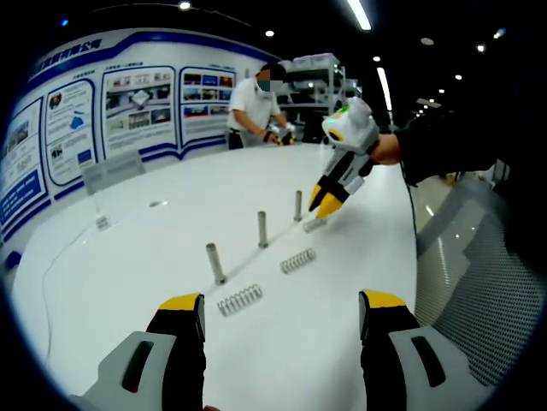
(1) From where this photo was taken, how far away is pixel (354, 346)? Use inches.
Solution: 5.1 in
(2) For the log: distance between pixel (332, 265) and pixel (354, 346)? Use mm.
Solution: 124 mm
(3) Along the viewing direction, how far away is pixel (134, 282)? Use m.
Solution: 0.187 m
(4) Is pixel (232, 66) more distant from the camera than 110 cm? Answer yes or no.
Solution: yes
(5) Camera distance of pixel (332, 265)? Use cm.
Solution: 24.0 cm
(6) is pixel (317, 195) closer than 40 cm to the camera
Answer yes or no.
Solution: yes
